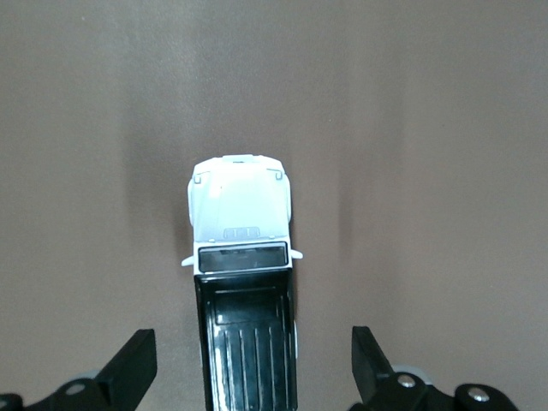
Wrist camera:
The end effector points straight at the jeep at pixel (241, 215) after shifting 6 mm left and 59 mm up.
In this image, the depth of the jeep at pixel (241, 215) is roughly 161 mm.
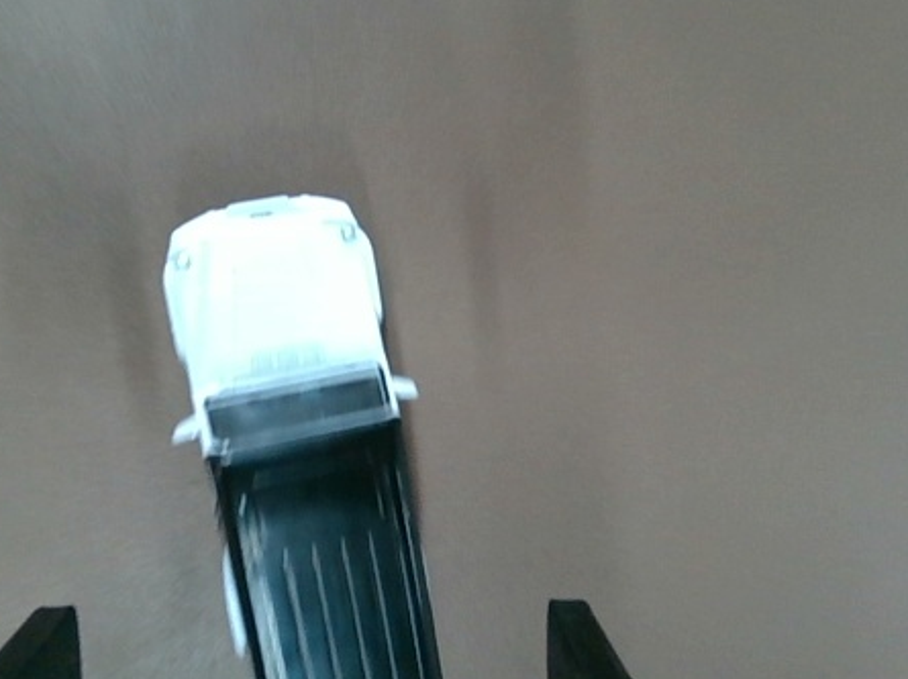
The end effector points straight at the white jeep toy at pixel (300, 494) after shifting 3 mm left and 26 mm up.
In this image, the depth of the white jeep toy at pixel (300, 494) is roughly 164 mm.
